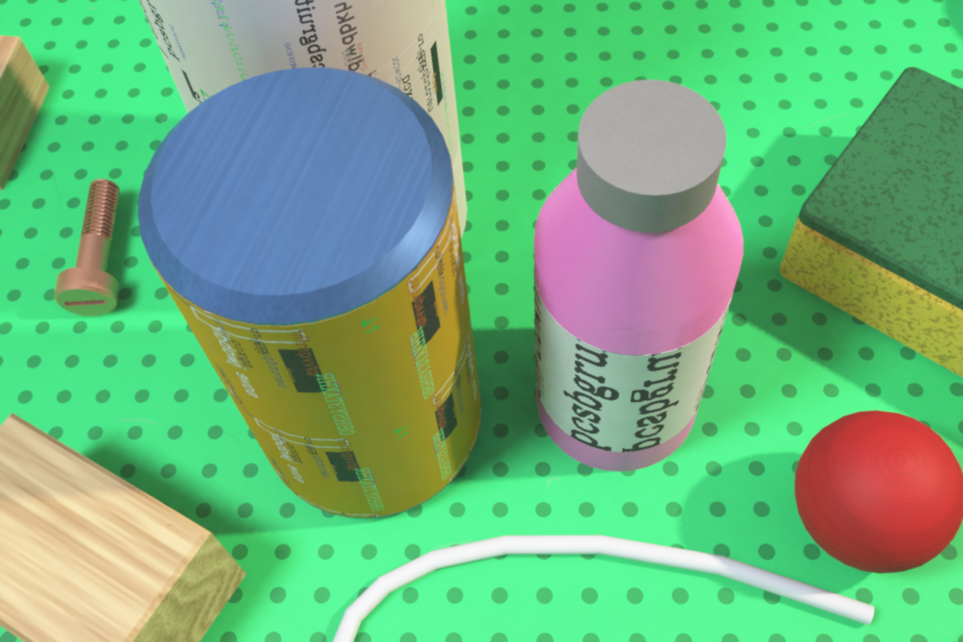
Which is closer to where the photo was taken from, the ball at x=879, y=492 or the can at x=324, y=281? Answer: The can
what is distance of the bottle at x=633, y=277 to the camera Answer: Approximately 0.230 meters
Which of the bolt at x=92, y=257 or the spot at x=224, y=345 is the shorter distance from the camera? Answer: The spot at x=224, y=345
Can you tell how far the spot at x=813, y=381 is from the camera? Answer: Approximately 0.324 meters
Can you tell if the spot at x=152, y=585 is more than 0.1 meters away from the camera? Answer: Yes
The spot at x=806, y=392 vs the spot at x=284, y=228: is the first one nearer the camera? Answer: No
